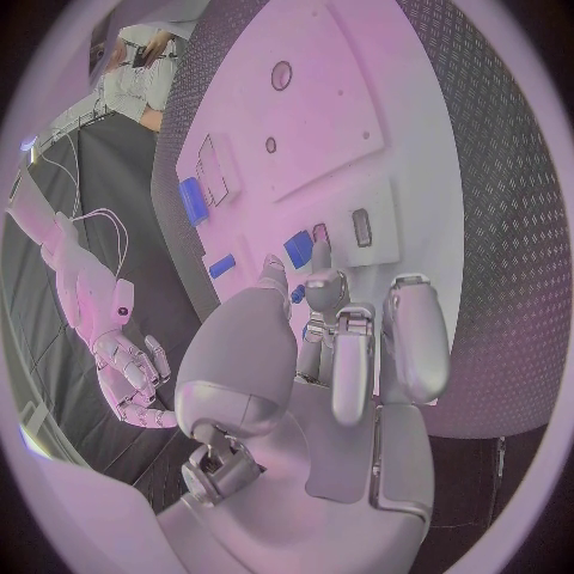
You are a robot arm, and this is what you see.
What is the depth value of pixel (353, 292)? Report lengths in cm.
~14.9 centimeters
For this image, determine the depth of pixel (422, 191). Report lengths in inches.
~3.1 inches
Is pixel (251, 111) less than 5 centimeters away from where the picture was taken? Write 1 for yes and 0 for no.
0
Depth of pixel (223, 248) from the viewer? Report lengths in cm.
~23.8 centimeters
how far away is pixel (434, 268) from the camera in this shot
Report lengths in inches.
~3.7 inches
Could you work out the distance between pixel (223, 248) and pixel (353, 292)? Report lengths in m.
~0.194 meters
